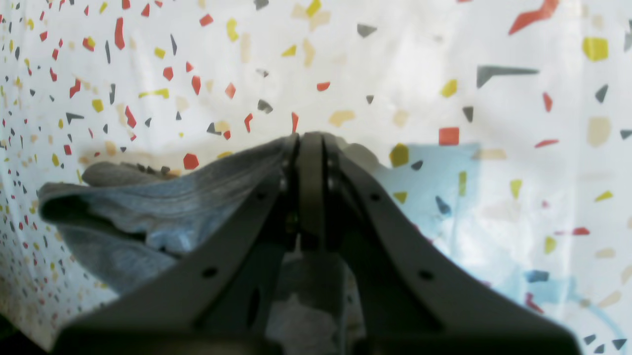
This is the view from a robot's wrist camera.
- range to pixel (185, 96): 7.1 in
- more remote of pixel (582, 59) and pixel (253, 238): pixel (582, 59)
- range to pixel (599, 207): 4.7 in
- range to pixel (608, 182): 4.6 in
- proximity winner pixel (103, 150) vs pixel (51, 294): pixel (103, 150)
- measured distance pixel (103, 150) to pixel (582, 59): 12.1 in
